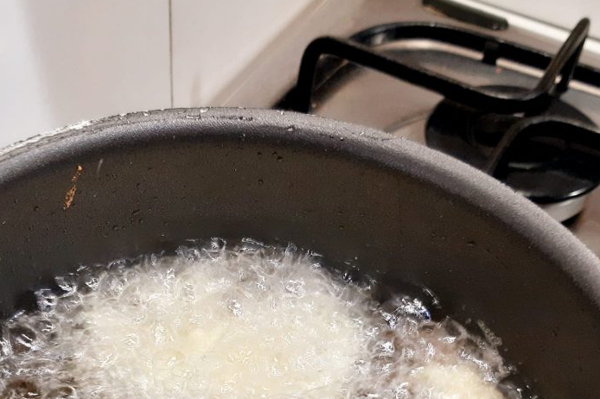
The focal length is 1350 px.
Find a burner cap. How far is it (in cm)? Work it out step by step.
Location: (532, 159)
Endpoints: (430, 114), (597, 185)
Apparent size = sqrt((597 - 430)^2 + (185 - 114)^2) = 181 px
True size: about 7.2 cm
Distance = focal length * true size / apparent size = 1350 * 7.2 / 181 = 53.7 cm
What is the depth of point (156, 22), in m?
0.518
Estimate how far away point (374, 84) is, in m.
0.593
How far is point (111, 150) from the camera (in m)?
0.422
